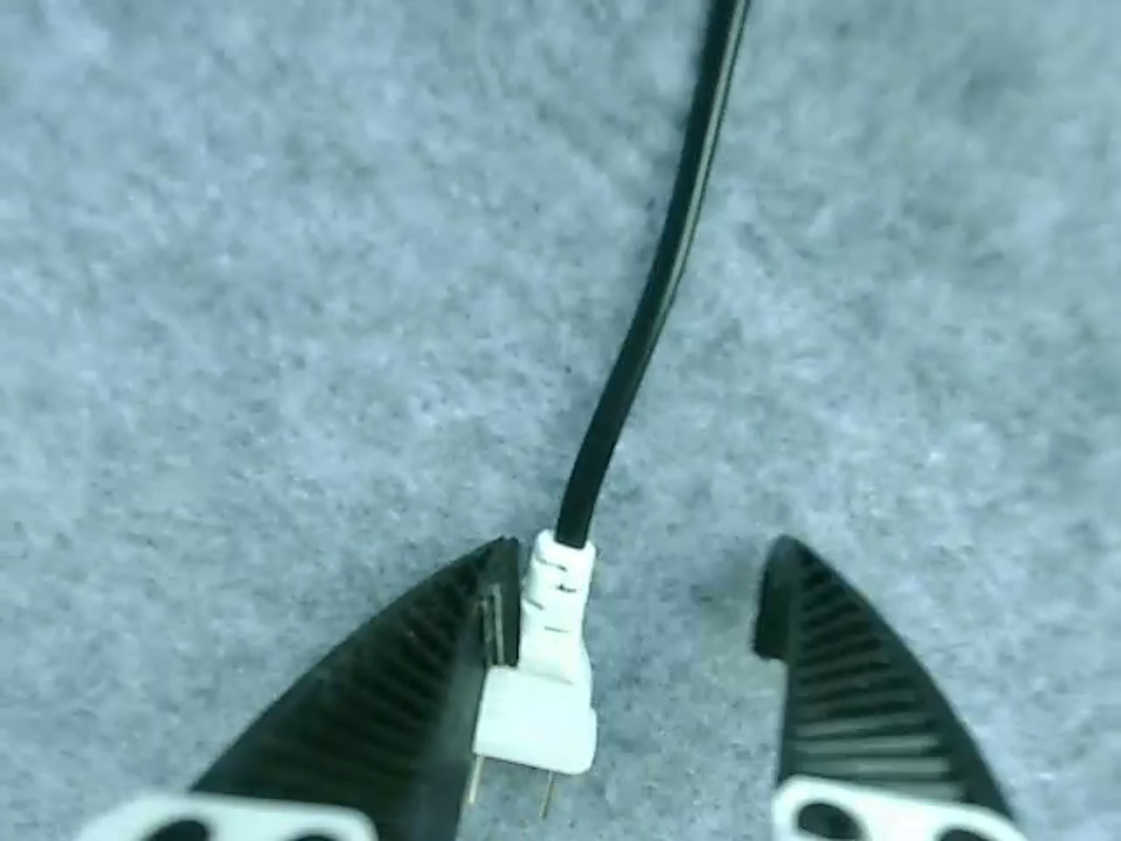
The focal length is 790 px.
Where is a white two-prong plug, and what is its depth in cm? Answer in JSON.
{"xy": [535, 675], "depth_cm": 12.6}
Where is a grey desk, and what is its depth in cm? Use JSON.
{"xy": [211, 261], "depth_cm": 12.0}
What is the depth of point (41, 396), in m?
0.128
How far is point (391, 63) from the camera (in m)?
0.110
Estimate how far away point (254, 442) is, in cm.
12.8
